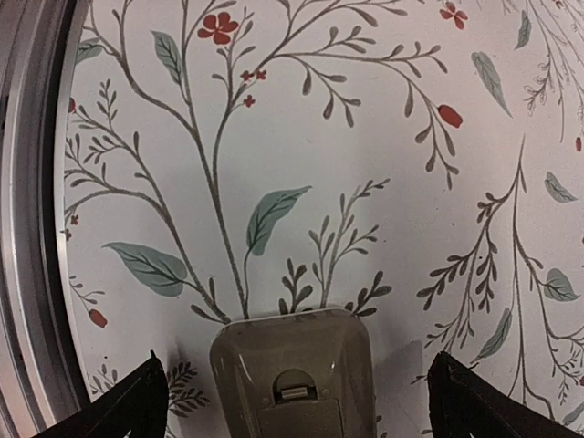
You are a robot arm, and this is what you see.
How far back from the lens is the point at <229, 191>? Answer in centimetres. 10.2cm.
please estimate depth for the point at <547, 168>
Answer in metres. The depth is 0.107m.
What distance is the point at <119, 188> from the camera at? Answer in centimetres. Looks like 10.0cm.
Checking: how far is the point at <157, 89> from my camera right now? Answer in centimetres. Its depth is about 10.2cm.
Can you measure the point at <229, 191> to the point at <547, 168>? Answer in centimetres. Roughly 13.7cm.
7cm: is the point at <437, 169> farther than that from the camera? Yes.
